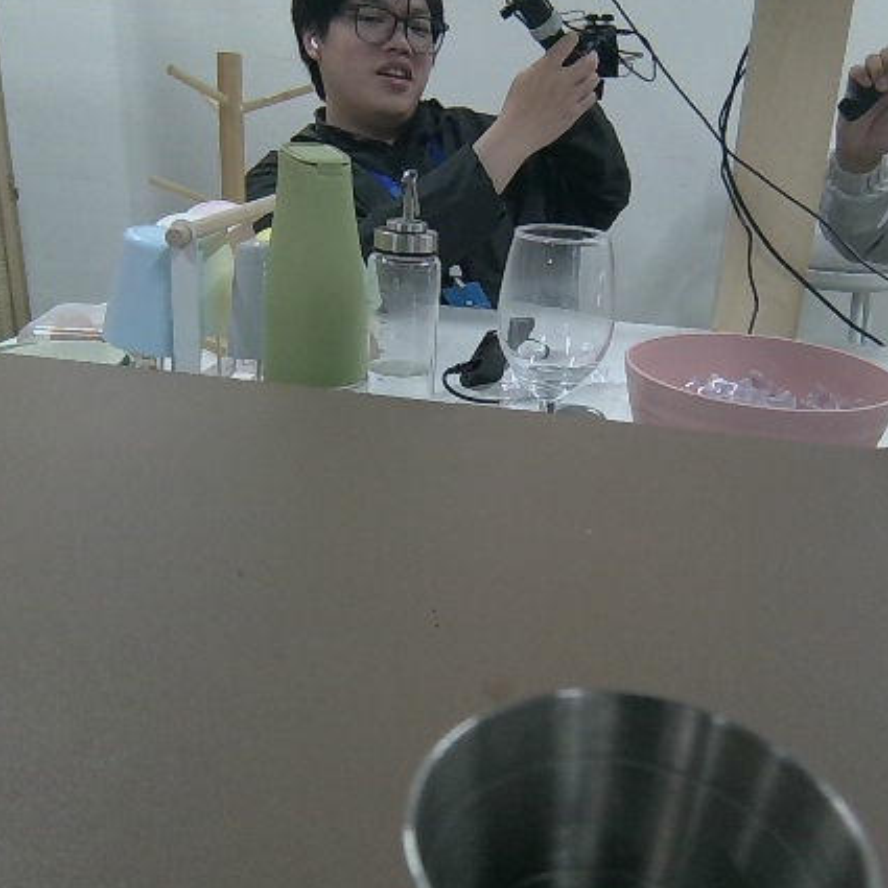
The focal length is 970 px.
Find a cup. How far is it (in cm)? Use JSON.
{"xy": [586, 824], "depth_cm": 11.9}
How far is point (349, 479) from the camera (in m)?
0.467
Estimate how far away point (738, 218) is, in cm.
107.7
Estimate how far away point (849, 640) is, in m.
0.355
